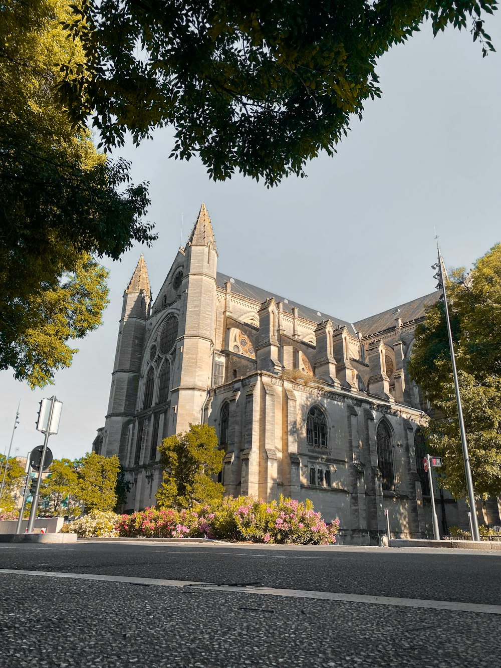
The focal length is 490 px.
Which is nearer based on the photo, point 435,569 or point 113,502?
point 435,569

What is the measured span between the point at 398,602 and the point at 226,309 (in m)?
37.6

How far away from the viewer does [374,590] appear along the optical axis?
2797mm

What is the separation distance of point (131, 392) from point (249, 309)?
1224 cm

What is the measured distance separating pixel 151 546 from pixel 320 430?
21273mm

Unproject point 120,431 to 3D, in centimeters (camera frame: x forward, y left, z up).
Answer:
(3959, 1049, -791)

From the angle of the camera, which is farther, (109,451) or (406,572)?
(109,451)

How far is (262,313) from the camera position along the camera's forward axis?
3388 centimetres

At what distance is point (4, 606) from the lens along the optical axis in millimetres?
1880

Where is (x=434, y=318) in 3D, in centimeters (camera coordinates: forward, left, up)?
(2281, -857, 72)

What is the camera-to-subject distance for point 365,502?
30.4 m

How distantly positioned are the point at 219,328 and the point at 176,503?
607 inches

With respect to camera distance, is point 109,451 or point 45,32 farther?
point 109,451

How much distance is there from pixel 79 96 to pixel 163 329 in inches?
1399

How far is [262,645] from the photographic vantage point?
1375 mm

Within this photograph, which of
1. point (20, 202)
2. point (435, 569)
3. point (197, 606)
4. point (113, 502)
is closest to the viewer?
point (197, 606)

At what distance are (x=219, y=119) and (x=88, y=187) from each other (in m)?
2.94

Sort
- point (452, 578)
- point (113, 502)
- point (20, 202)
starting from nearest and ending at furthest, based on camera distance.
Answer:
point (452, 578), point (20, 202), point (113, 502)

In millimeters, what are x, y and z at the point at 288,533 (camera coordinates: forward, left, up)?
(15938, -1249, -6517)

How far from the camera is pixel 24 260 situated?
9.80 metres

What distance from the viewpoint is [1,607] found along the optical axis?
1.87 m

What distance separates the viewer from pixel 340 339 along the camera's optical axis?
3734cm

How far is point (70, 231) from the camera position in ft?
27.6
